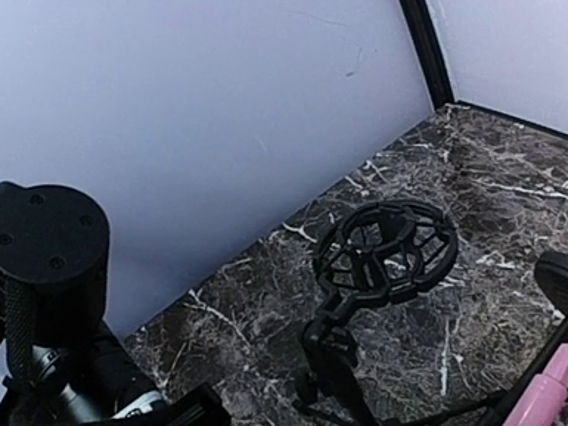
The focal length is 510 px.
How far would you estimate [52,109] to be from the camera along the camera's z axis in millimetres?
566

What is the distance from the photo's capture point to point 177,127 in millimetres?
654

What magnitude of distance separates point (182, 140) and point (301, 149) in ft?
0.615

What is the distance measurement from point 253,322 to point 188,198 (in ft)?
0.680

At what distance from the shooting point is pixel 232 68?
0.663m

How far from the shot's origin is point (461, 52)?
0.743 metres

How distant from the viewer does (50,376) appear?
22.9 centimetres

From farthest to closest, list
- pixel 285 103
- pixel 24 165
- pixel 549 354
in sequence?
1. pixel 285 103
2. pixel 24 165
3. pixel 549 354

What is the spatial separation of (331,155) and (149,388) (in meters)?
0.599

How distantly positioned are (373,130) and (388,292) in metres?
0.556

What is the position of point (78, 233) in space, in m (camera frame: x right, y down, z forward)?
(-0.090, 0.008, 0.209)

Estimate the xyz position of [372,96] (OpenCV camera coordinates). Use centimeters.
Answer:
(14.1, -18.7, 78.7)

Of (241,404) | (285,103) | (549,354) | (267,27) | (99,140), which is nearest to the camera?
(549,354)

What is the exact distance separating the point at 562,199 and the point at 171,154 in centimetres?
49.7

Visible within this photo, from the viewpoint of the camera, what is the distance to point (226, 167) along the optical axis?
710mm

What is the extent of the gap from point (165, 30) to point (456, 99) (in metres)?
0.499

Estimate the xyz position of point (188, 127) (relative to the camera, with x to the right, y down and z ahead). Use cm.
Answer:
(-12.7, -11.5, 66.2)

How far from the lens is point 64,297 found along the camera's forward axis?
0.198 meters

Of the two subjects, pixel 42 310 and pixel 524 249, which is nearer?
pixel 42 310

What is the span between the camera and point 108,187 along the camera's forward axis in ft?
2.081

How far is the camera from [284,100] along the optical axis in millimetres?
717

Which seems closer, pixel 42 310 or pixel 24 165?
pixel 42 310

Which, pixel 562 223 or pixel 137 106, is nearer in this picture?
pixel 562 223
